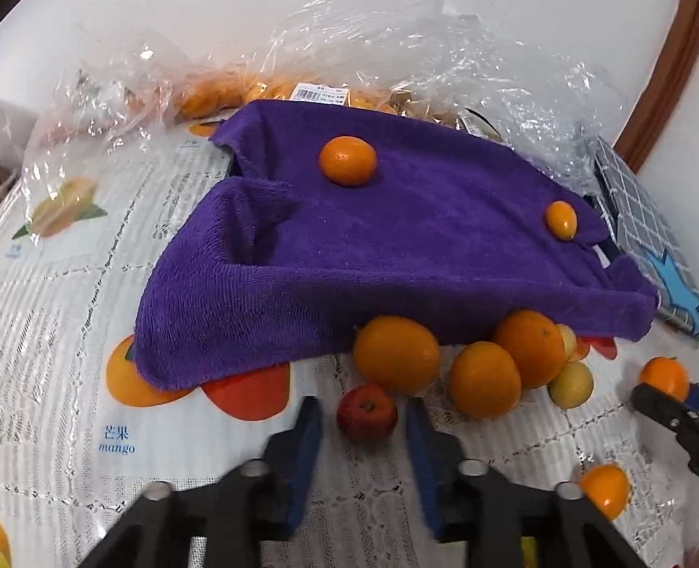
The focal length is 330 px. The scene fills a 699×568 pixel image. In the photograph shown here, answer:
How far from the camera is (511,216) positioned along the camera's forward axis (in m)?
0.253

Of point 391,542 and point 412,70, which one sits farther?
point 412,70

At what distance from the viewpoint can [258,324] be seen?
123mm

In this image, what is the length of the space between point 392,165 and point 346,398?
0.212m

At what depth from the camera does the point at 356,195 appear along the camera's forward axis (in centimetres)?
22.1

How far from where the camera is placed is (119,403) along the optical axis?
0.338ft

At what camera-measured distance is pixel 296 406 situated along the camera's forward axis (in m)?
0.123

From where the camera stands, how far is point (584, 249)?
0.826 ft

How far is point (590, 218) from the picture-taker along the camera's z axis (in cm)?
26.2

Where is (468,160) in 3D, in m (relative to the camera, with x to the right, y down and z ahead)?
(0.117, -0.127, 0.298)

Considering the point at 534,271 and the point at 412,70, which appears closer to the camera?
the point at 534,271

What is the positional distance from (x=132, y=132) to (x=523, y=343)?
304mm

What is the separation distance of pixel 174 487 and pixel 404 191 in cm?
23.1

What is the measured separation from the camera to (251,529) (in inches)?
2.09

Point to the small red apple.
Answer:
(367, 413)

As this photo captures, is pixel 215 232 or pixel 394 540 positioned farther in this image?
pixel 215 232

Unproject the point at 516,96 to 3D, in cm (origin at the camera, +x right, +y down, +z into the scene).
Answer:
(19.4, -23.3, 31.0)

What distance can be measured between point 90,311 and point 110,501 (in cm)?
9.2
